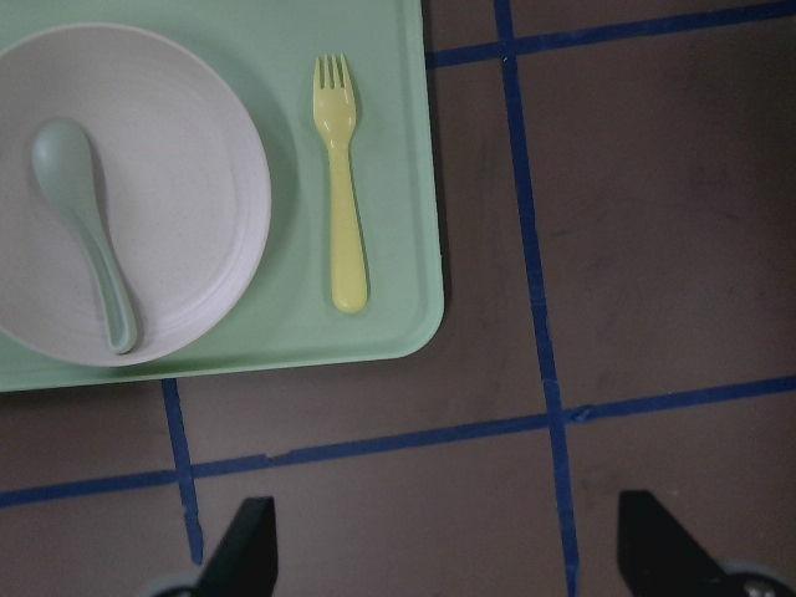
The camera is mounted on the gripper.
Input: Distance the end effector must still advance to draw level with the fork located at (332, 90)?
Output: 208 mm from the fingertips.
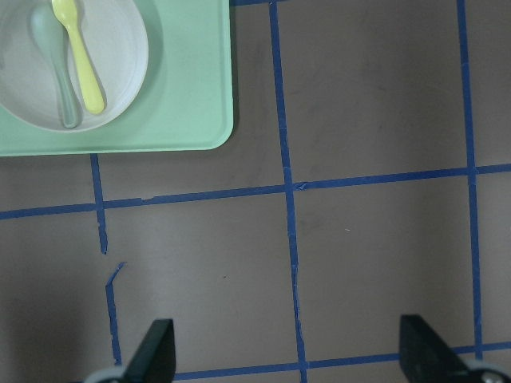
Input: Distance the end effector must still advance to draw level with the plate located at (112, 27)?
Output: 321 mm from the fingertips.
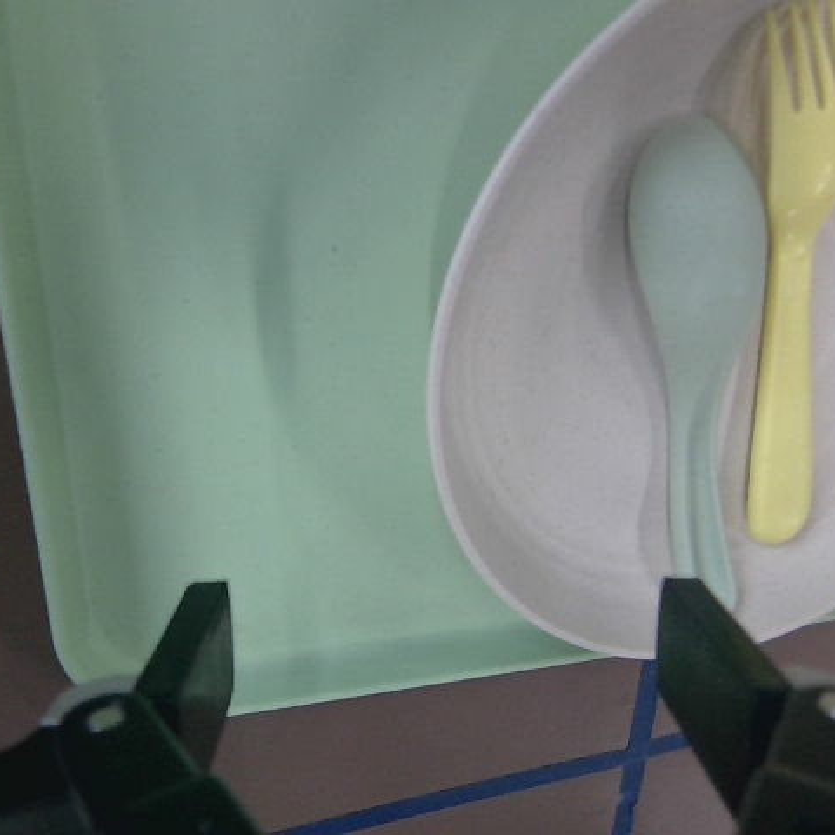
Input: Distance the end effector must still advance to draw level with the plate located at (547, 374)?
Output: 77 mm from the fingertips.
